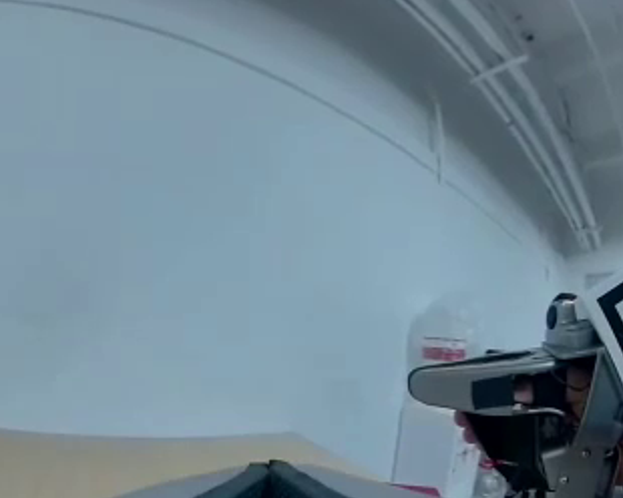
nearer the camera? the surface at (429, 284) or the surface at (117, 378)
Looks like the surface at (117, 378).
From the camera's point of view, which is nearer: the surface at (203, 258) or the surface at (346, 121)?
The surface at (203, 258), it seems.
What distance separates the surface at (203, 258) from the surface at (429, 284)? (Unit: m)
~1.158 metres
What's the spatial distance between the surface at (292, 227) and the surface at (346, 121)? (Unit: m)
It comes to 0.653 metres.
depth of the surface at (368, 115)
(Unit: m)
Maybe 1.539 metres.
What distance separates the surface at (250, 47) from the camera? (Unit: m)
The surface at (250, 47) sits about 1.188 metres away.
Is the separation between the surface at (292, 227) and the camera under 0.5 metres? Yes or no?
No
